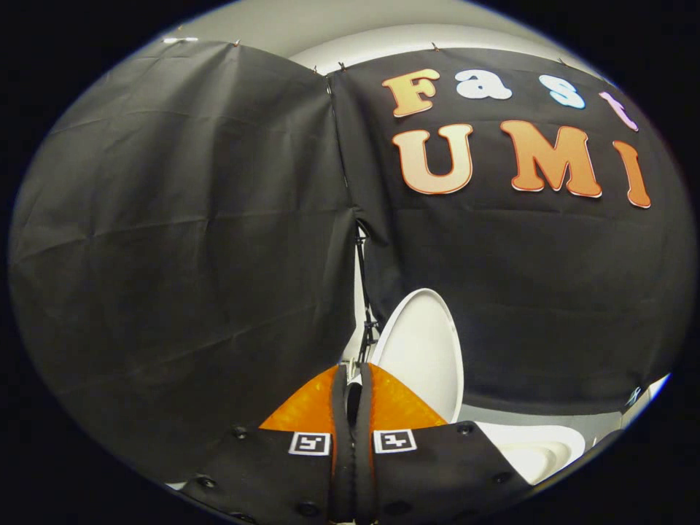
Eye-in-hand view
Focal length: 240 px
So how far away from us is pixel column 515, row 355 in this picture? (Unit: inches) That's 28.7 in.
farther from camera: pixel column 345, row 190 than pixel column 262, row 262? yes
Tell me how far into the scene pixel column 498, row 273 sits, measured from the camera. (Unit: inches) It's about 29.5 in away.
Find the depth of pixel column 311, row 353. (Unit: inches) Roughly 39.7 in.
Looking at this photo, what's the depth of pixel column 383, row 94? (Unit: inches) Pixel column 383, row 94 sits about 32.5 in away.
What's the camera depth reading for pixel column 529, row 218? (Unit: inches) It's roughly 24.5 in from the lens.
